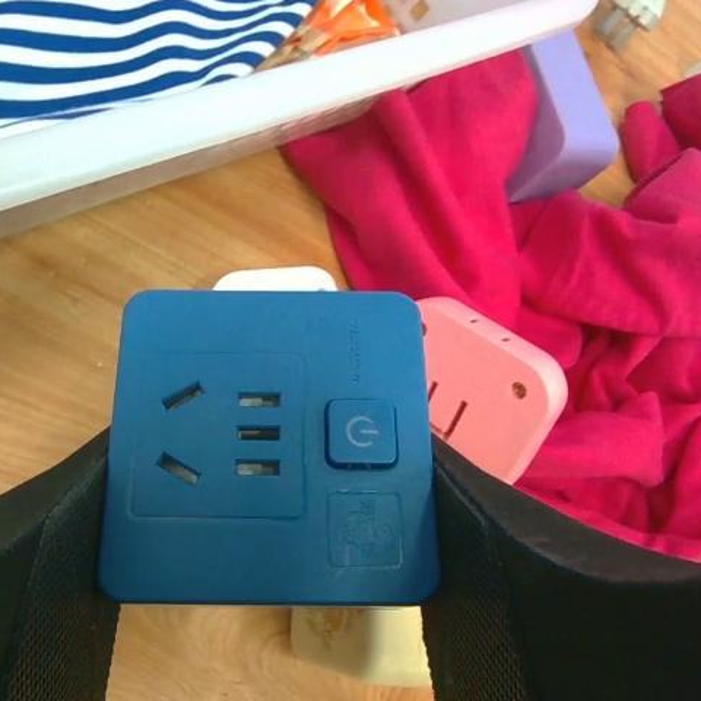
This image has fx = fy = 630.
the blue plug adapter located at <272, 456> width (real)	58 mm
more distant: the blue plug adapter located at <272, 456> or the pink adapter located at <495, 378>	The pink adapter
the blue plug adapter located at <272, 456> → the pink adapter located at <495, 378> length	120 mm
